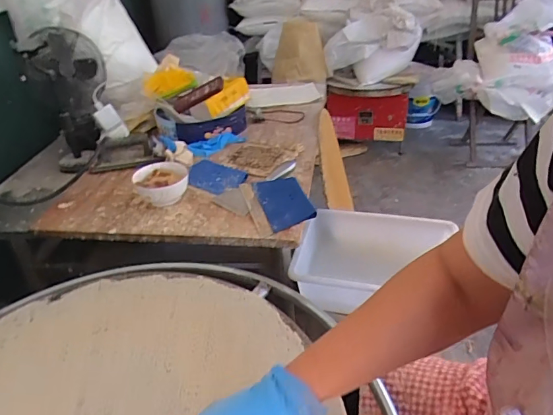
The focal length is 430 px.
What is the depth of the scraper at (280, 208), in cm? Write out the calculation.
Endpoints: (264, 181), (288, 229)
Physical span ≈ 11.3 cm
Span in pixels = √((288 − 264)² + (229 − 181)²) = 54 px
Distance from the camera = focal length × physical span / span in pixels = 430 × 11.3 / 54 = 90.0 cm
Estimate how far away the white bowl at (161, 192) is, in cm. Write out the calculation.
Endpoints: (131, 181), (188, 181)
Physical span ≈ 12.5 cm
Span in pixels = 188 − 131 = 57 px
Distance from the camera = focal length × physical span / span in pixels = 430 × 12.5 / 57 = 94.3 cm
